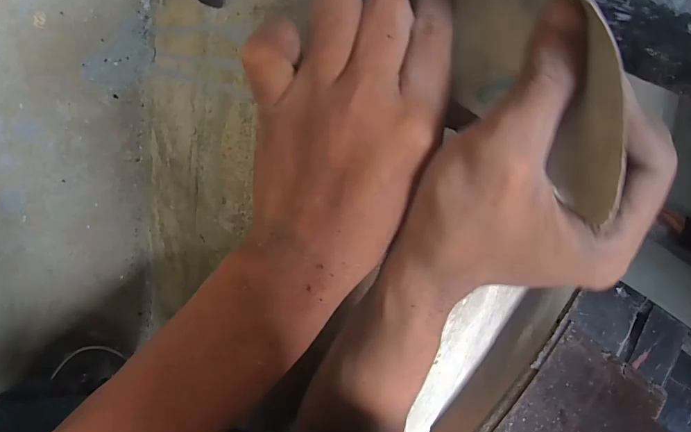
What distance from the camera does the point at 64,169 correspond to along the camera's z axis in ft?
0.918

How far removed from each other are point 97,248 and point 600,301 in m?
0.797

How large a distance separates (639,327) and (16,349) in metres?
0.925

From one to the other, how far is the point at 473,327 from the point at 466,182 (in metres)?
0.356

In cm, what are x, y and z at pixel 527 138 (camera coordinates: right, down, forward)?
(5.8, -2.4, 12.4)

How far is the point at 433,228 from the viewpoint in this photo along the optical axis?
6.11 inches

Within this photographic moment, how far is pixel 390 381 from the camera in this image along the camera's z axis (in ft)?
0.675

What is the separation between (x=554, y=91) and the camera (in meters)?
0.122

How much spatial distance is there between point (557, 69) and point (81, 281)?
1.255ft

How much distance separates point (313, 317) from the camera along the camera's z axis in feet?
0.589

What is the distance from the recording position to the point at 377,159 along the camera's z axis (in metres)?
0.153

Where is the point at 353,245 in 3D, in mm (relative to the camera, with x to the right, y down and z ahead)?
(3, 12, 175)

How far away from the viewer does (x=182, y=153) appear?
0.272 metres

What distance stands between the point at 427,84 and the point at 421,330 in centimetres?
10.5

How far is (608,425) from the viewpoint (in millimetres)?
547

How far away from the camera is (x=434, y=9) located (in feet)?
0.523

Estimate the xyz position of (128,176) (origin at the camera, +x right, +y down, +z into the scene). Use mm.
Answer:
(-179, -35, 324)
